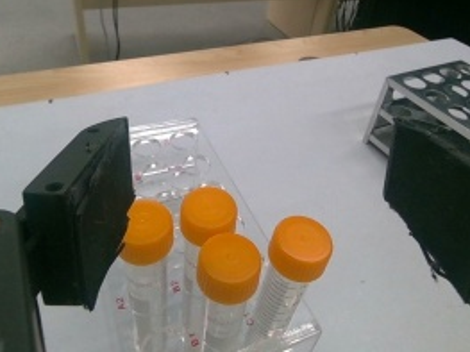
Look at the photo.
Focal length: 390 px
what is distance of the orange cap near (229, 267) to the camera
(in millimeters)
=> 123 millimeters.
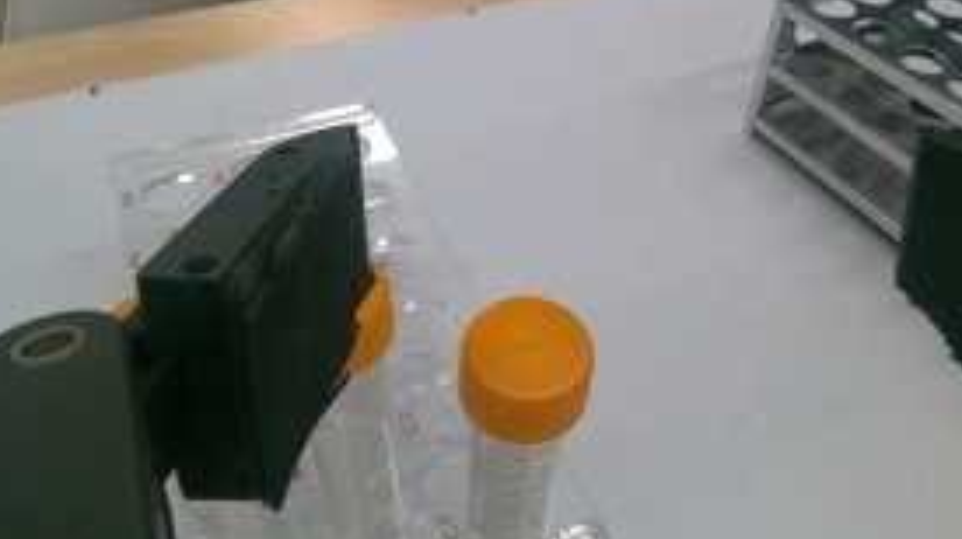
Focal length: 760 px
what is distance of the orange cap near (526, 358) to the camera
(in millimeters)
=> 116 millimeters.
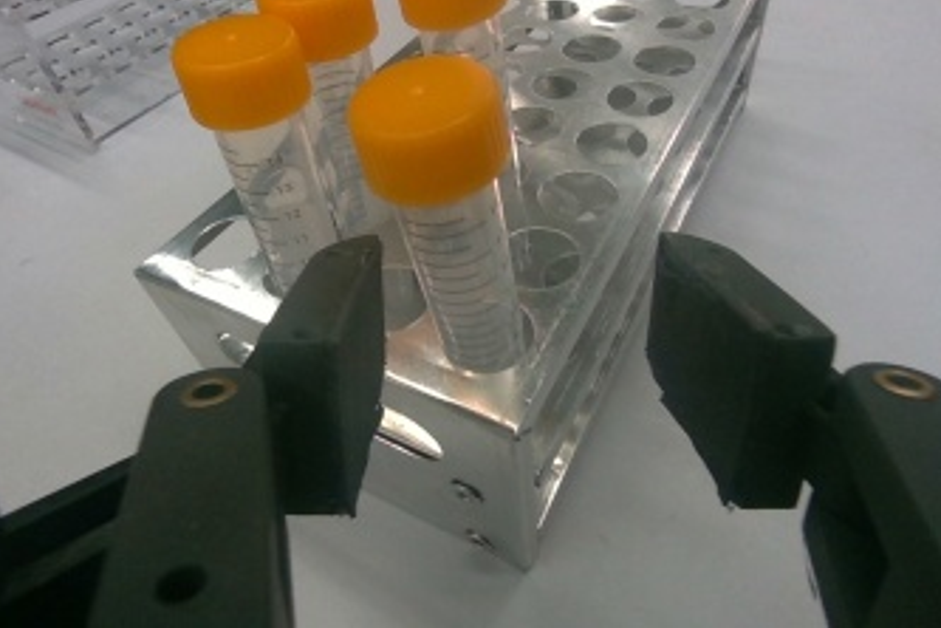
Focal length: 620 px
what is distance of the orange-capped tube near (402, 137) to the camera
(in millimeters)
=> 70 millimeters.
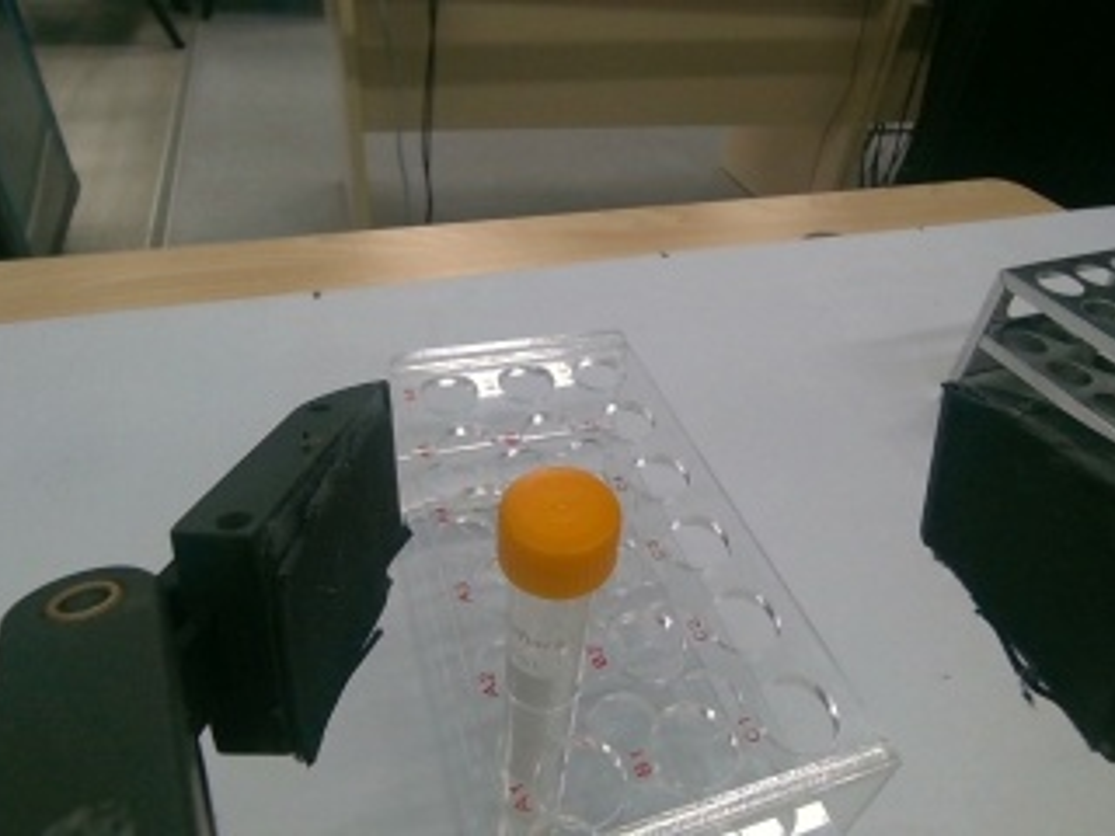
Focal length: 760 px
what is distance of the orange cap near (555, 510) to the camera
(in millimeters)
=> 126 millimeters.
